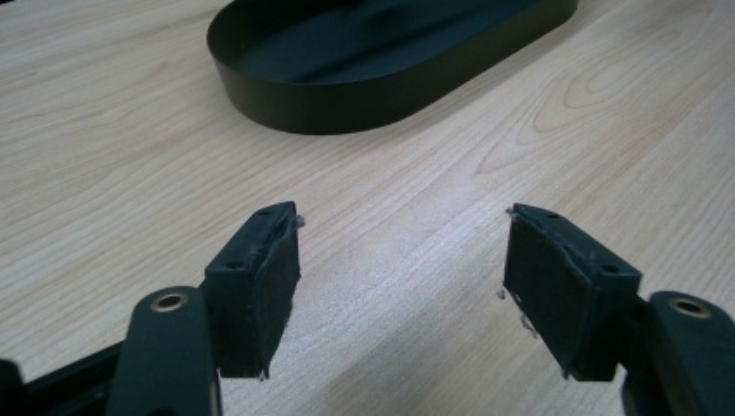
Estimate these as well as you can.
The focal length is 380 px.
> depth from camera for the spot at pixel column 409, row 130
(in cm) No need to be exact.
20
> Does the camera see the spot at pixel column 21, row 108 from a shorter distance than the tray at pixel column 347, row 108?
No
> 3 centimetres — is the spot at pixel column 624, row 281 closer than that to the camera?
No
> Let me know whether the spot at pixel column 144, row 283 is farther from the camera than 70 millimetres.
Yes
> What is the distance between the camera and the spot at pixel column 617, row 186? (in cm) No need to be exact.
17
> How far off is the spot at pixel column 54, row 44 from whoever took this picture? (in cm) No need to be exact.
29
